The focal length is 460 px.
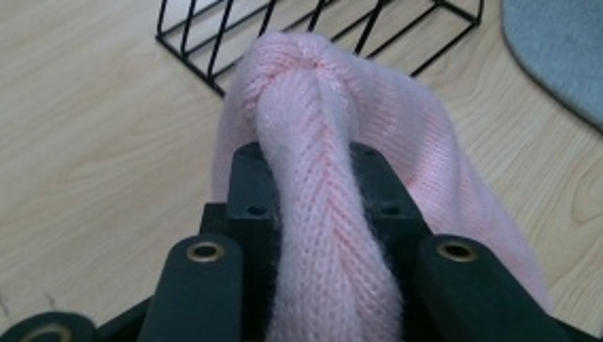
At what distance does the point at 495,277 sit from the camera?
0.226 ft

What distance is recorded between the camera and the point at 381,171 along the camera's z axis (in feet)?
0.31

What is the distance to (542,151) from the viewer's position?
0.987 feet

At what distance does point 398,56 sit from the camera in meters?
0.34

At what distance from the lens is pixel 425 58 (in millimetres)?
340

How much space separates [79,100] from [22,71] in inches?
2.25

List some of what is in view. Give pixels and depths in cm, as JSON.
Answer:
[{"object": "pink hat", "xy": [328, 217], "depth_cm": 8.1}]

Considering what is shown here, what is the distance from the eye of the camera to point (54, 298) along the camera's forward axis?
0.23 meters

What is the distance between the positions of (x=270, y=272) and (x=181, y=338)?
0.093ft

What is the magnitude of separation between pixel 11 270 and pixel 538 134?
1.071ft

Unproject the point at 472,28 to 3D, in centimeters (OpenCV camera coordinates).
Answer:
(12.8, -10.8, 35.8)

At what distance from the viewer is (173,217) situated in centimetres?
26.3

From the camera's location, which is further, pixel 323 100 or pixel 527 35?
pixel 527 35

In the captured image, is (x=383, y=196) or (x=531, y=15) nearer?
(x=383, y=196)

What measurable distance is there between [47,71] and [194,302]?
32.1cm

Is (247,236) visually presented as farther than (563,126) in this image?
No

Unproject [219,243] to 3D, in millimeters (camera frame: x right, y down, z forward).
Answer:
(-13, 12, 74)

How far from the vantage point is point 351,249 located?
79mm
